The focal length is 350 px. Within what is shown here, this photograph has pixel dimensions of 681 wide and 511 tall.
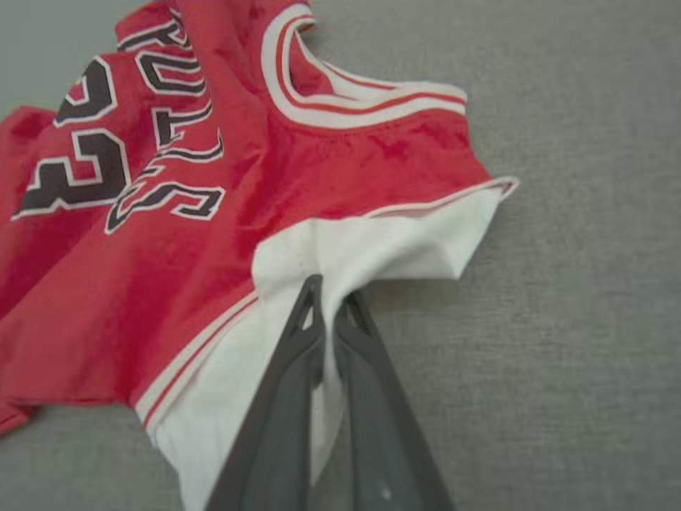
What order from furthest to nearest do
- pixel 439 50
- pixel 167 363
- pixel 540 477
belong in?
pixel 439 50 → pixel 167 363 → pixel 540 477

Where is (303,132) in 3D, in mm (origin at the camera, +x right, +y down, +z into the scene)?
(-19, -63, 178)

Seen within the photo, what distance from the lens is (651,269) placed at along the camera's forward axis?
11.8 centimetres

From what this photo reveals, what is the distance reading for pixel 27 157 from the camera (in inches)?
8.82

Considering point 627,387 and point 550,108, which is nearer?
point 627,387

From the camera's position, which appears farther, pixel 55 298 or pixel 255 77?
pixel 255 77

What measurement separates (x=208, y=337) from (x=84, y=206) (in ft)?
0.41

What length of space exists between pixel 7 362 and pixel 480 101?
262mm

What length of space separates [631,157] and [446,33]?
0.405ft

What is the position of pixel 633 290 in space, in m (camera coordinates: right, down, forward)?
(0.093, 0.011, 0.116)

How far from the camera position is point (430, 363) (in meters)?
0.12

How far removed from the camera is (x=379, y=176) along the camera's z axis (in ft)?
0.51

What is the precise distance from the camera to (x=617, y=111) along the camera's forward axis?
148mm

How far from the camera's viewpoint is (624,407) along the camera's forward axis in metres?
0.10

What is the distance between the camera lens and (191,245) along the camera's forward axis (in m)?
0.15

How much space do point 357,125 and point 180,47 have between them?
128 millimetres

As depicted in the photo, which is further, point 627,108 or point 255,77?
point 255,77

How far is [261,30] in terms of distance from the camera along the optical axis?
0.21m

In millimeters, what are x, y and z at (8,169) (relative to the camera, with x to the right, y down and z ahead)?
(-235, -61, 225)

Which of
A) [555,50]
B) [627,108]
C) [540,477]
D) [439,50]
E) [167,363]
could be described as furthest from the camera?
[439,50]

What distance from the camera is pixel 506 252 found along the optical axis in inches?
5.21

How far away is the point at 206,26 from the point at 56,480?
22.5 cm

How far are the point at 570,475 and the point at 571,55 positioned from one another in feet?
0.58
